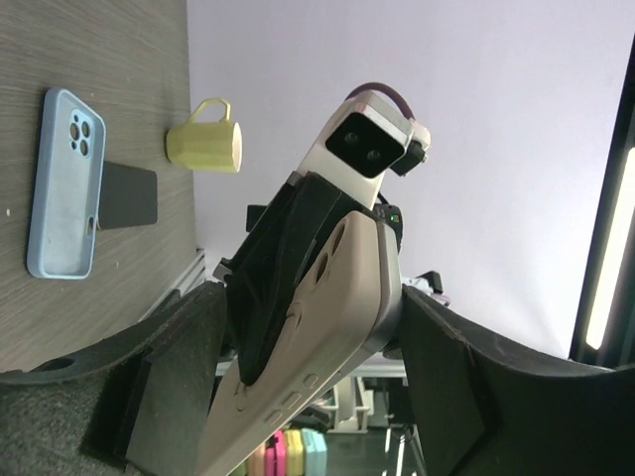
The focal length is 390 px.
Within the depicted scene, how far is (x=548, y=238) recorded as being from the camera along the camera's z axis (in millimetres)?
894

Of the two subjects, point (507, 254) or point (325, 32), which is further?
point (507, 254)

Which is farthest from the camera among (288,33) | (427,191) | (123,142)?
(427,191)

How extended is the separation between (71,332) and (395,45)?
73.7 cm

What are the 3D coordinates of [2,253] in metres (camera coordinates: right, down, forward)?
(-0.235, 0.010, 0.287)

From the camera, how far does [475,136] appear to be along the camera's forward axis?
2.704ft

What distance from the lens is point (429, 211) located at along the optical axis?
2.837 feet

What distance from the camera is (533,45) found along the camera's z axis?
0.78 metres

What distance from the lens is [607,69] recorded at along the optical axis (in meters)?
0.80

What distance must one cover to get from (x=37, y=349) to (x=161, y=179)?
342mm

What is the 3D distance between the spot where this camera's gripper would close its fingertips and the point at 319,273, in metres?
0.03

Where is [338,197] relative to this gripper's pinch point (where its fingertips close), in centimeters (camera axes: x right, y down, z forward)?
(1.6, -4.4, 8.7)

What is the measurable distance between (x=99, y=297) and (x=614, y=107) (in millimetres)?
1015

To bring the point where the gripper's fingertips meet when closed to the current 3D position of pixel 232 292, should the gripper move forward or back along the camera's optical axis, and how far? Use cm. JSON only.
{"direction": "forward", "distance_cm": 9.0}

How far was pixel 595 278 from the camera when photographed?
214.9cm

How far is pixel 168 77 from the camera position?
0.63 metres

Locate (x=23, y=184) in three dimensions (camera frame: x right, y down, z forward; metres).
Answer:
(-0.236, -0.044, 0.307)

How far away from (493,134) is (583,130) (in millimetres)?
198

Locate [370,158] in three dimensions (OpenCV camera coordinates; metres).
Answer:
(0.033, -0.052, 0.249)

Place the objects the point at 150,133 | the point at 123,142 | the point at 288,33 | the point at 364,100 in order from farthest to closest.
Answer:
the point at 288,33 > the point at 150,133 > the point at 123,142 > the point at 364,100

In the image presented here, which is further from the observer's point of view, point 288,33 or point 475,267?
point 475,267

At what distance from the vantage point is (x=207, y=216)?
33.37 inches

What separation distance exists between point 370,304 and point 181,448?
0.07 metres

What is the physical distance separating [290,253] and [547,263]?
0.89 m

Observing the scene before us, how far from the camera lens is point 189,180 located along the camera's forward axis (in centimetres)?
77.2

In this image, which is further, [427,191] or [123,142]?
[427,191]

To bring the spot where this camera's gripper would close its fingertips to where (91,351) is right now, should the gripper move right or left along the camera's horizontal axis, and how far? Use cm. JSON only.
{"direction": "left", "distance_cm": 4.3}
